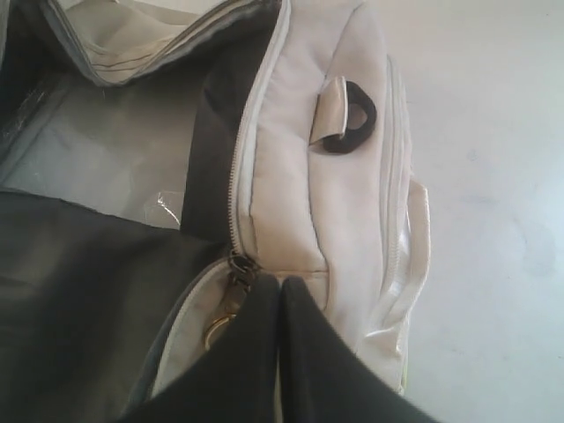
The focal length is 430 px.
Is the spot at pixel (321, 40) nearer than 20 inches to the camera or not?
yep

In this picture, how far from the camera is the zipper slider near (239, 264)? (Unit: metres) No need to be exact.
around 0.20 metres

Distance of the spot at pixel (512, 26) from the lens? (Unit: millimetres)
around 528 millimetres

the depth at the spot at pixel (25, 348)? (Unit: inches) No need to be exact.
around 10 inches

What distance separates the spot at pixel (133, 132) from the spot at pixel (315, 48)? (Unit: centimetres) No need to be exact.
around 26 centimetres

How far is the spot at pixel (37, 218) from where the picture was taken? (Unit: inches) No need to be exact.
around 10 inches

